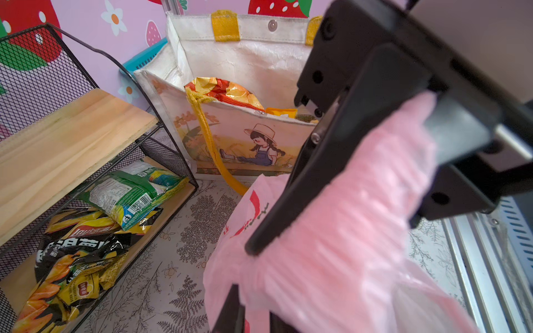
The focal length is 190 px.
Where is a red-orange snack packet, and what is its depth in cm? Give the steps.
Position in the image: (230, 93)
Opposite edges: (192, 81), (259, 102)
Size in pixels = sqrt((259 - 192)^2 + (102 - 81)^2) = 70 px
True size: about 10.6 cm
Depth = focal length * true size / size in pixels = 190 * 10.6 / 70 = 28.8 cm
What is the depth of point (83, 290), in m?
0.239
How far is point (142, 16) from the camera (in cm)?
52.1
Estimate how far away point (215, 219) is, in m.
0.349
